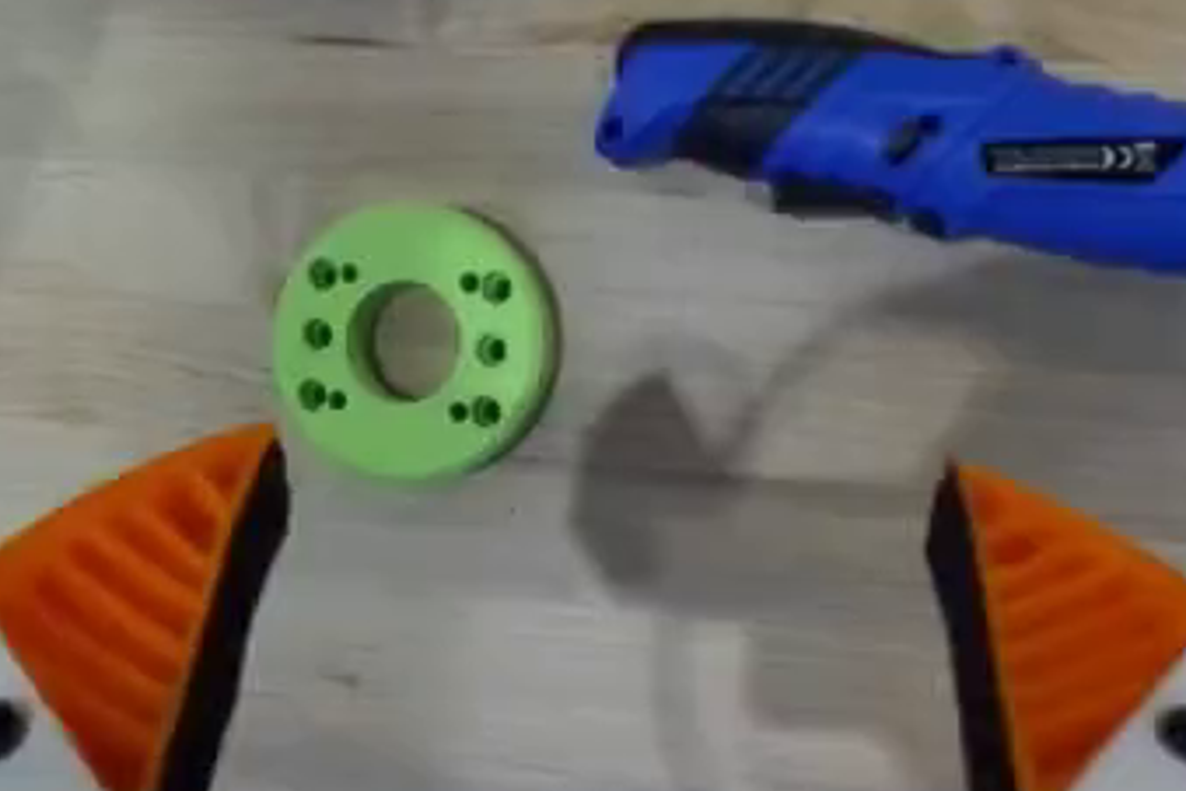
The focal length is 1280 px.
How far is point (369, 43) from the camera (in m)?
0.425
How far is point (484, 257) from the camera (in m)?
0.394
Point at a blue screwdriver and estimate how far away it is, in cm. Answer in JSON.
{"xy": [953, 145], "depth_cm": 34.3}
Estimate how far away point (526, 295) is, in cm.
39.2
